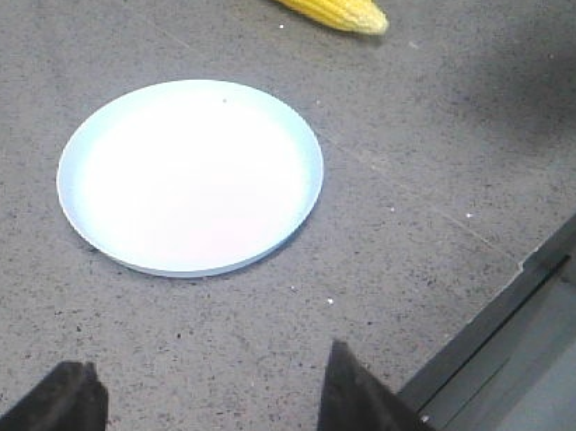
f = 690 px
The plate @ 188,177 has a width of 0.180 metres.
From where the picture was taken, the plate @ 188,177 is about 0.491 metres away.
